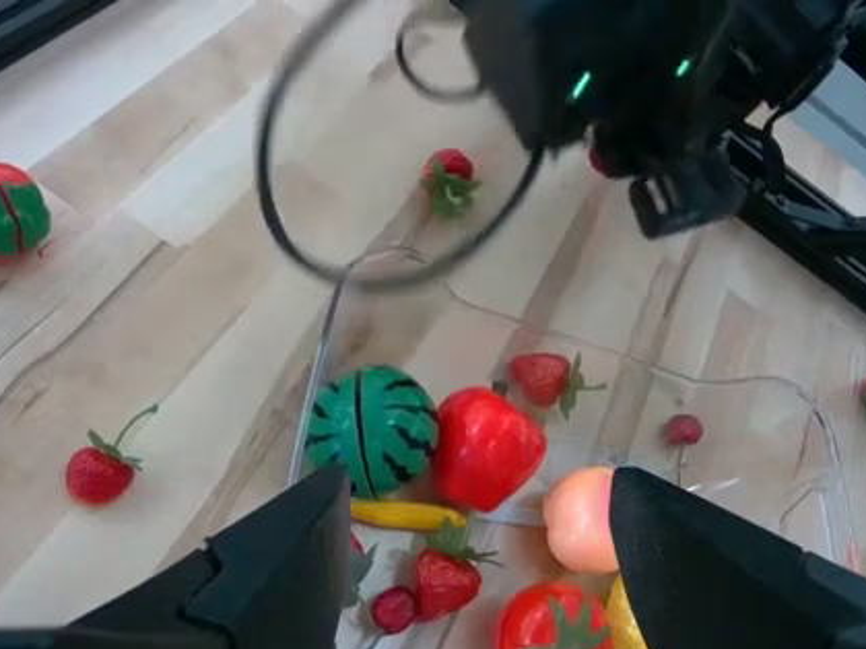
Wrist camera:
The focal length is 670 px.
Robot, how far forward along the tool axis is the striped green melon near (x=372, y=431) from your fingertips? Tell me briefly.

The striped green melon near (x=372, y=431): 16.4 cm.

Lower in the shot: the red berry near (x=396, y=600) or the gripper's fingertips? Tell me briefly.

In the shot, the red berry near (x=396, y=600) appears lower than the gripper's fingertips.

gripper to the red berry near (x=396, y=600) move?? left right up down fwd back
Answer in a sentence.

Go 2.2 cm to the left, 14.1 cm down and 15.1 cm forward.

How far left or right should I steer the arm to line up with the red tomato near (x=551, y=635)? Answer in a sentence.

It comes to 4.5 cm to the right.

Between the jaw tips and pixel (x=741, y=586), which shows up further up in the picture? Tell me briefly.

The jaw tips are further up in the picture.

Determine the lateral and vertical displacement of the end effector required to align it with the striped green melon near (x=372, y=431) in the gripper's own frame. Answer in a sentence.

The alignment correction needed for the striped green melon near (x=372, y=431) in gripper coordinates is 3.2 cm to the left and 6.4 cm down.

